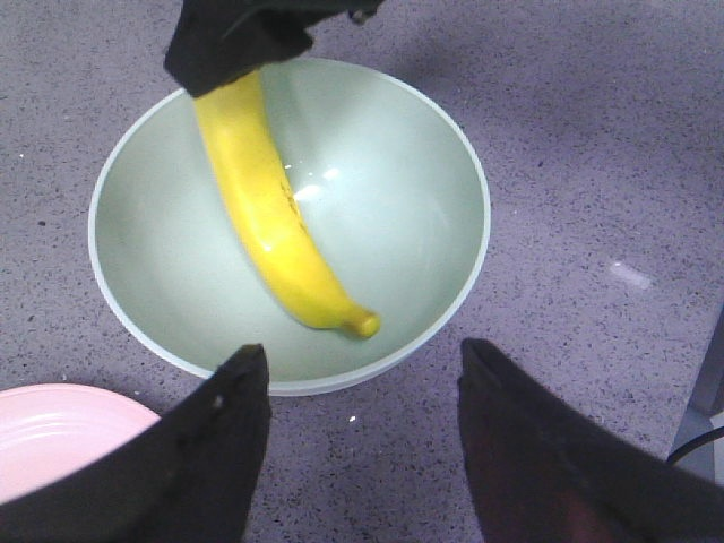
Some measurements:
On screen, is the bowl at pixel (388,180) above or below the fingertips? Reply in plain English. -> In the photo, the bowl at pixel (388,180) is above the fingertips.
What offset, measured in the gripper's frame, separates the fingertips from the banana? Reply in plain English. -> In the tool frame, the banana is offset from the fingertips by 56 mm left, 0 mm up and 199 mm forward.
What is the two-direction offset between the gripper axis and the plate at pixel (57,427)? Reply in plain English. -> The in-plane displacement from the gripper axis to the plate at pixel (57,427) amounts to 157 mm left and 118 mm down.
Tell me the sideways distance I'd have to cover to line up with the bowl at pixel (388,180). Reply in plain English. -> The left/right displacement of the bowl at pixel (388,180) relative to the tool tip is 20 mm right.
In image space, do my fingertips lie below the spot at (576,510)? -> No.
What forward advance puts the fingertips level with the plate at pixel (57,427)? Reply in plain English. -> The approach-axis offset between the TCP and the plate at pixel (57,427) is 147 mm.
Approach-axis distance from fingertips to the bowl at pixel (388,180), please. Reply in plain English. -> Along the tool axis, the bowl at pixel (388,180) sits beyond the tool tip by 250 mm.
